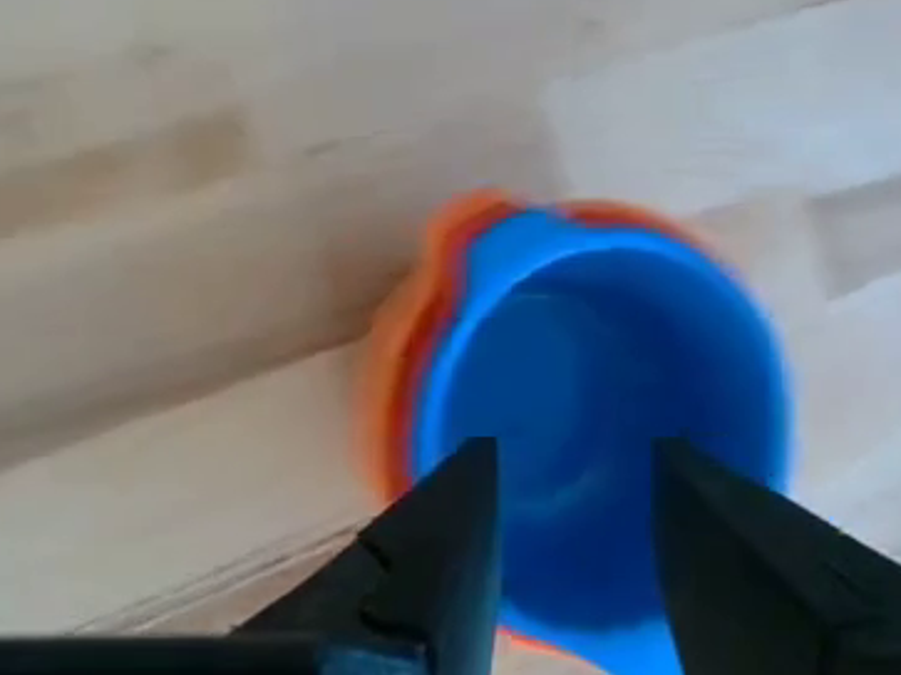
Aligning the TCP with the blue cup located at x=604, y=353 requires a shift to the right.
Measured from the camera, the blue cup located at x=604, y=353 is 18.6 cm away.
